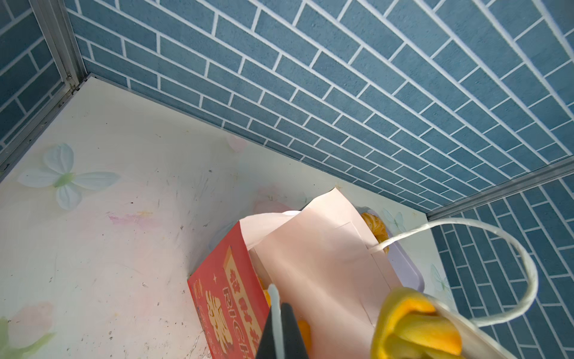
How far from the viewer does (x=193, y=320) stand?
1.087 ft

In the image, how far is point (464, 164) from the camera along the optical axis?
61.6cm

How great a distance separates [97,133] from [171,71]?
0.189 meters

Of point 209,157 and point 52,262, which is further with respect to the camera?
point 209,157

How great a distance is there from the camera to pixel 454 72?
405 millimetres

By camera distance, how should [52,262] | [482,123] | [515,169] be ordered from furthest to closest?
[515,169]
[482,123]
[52,262]

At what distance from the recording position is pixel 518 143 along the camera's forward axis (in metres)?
0.542

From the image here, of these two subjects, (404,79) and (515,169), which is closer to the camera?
(404,79)

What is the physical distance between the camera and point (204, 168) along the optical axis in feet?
1.523

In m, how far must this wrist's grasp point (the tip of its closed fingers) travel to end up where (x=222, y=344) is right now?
0.185

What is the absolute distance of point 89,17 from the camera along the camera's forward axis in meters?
0.374

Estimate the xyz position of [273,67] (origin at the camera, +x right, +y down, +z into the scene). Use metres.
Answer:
(-0.012, -0.248, 0.420)

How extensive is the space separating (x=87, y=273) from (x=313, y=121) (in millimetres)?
516

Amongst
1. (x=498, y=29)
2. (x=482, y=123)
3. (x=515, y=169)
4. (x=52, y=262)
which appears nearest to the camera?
(x=52, y=262)

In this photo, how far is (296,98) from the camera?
1.544 ft

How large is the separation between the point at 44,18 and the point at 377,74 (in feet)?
2.030

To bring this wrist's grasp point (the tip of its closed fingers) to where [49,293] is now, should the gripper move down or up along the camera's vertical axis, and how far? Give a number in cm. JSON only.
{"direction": "down", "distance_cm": 7.1}

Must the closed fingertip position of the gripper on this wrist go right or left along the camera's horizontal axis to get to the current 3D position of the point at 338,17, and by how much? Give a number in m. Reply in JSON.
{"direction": "right", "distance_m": 0.102}

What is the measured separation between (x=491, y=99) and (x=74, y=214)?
0.836m

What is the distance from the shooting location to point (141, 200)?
37.4 centimetres

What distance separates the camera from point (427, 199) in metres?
0.777

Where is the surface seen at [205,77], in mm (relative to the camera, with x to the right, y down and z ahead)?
(-165, -242, 444)

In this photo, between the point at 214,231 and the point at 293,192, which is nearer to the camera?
the point at 214,231

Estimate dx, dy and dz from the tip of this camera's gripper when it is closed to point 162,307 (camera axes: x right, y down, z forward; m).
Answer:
(-0.185, 0.114, 0.225)

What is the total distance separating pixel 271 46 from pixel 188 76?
0.195 m

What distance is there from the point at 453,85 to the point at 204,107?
1.835ft

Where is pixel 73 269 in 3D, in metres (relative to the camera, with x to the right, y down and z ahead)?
(-0.300, 0.100, 0.293)
